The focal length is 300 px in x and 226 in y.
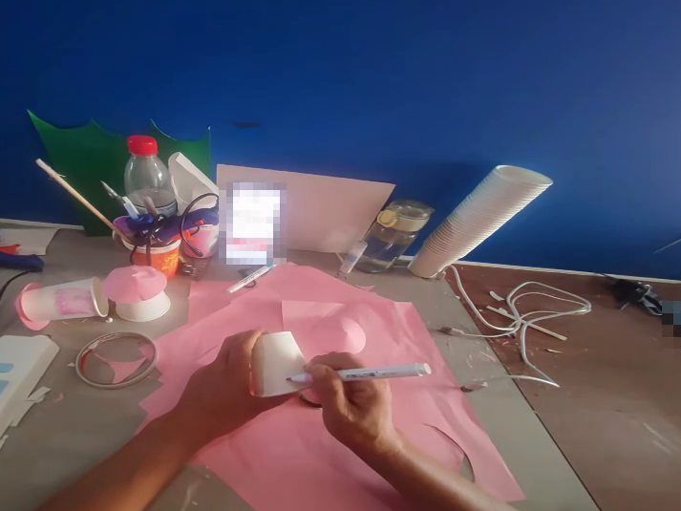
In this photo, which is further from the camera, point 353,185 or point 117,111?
point 353,185

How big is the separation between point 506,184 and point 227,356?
1.436ft

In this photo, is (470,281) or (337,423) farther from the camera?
(470,281)

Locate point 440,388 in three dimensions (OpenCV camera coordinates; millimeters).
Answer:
(118, 220, 398)

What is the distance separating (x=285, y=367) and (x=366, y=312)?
20.7 cm

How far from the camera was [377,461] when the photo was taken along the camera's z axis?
9.45 inches

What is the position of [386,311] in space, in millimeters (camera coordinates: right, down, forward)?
(65, 114, 484)

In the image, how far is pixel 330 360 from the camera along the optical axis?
25.4 centimetres

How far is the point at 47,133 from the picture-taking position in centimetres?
32.4

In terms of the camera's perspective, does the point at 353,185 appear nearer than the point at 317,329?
No

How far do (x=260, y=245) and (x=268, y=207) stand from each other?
3.16 inches

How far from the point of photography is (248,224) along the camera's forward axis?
45.6 cm

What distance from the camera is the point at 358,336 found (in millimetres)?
421

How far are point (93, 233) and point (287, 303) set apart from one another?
1.221 feet

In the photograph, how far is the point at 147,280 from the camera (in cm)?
31.4

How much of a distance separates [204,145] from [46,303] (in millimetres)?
321

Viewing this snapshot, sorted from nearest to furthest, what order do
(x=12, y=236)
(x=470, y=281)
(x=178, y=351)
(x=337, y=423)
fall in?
(x=337, y=423) → (x=178, y=351) → (x=12, y=236) → (x=470, y=281)

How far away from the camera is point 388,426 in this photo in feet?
0.84

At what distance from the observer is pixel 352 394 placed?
0.24 metres

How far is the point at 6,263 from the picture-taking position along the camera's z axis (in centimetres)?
33.3

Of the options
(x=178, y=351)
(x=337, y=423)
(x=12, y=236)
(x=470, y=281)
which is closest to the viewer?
(x=337, y=423)

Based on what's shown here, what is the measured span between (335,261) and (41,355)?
0.47m

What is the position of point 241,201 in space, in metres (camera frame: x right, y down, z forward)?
(-0.151, -0.109, 0.450)
